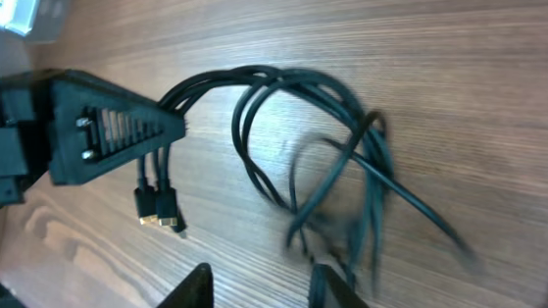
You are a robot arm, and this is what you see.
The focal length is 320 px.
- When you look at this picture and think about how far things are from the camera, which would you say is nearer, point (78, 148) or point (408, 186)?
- Point (78, 148)
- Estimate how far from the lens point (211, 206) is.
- Roughly 0.415 meters
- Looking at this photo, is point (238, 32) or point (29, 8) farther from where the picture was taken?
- Point (238, 32)
